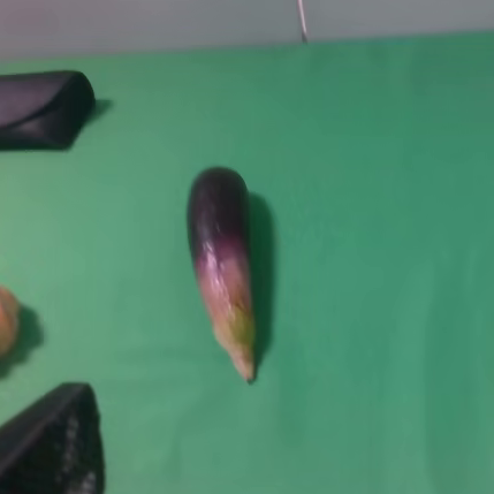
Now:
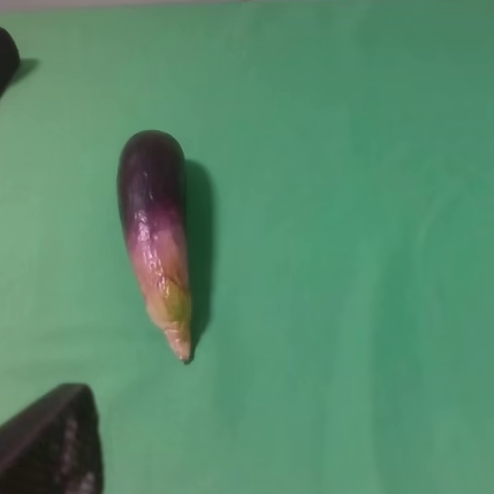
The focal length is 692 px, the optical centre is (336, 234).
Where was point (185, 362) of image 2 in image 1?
[249, 381]
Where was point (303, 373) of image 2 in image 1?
[358, 395]
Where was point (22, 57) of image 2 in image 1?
[97, 97]
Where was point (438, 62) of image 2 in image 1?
[485, 99]
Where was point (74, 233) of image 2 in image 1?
[146, 261]
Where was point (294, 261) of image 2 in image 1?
[349, 289]
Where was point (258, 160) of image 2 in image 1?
[314, 193]
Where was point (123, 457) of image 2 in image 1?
[193, 469]
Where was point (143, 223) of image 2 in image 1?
[211, 253]
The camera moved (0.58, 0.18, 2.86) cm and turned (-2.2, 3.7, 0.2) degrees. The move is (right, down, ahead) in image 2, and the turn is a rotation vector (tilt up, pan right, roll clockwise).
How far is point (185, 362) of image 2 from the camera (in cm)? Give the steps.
Match in image 1: (249, 381)
Lens distortion: small
With the camera's turn undone = (249, 381) rotated by (2.2, -3.7, -0.2) degrees = (204, 355)
Parallax in x = 204 - 185 = 19 px
Pixels from centre = 204 - 336 = -132 px
Depth = (focal length · move right - pixels from centre · move ahead) / parallax = (692 · 0.58 - (-132) · 2.86) / 19 = (401.36 - (-377.52)) / 19 = 778.88 / 19 = 41.0 cm
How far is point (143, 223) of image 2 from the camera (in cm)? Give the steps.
Match in image 1: (211, 253)
Lens distortion: small
With the camera's turn undone = (211, 253) rotated by (2.2, -3.7, -0.2) degrees = (164, 227)
Parallax in x = 164 - 143 = 21 px
Pixels from centre = 164 - 336 = -172 px
Depth = (focal length · move right - pixels from centre · move ahead) / parallax = (692 · 0.58 - (-172) · 2.86) / 21 = (401.36 - (-491.92)) / 21 = 893.28 / 21 = 42.5 cm
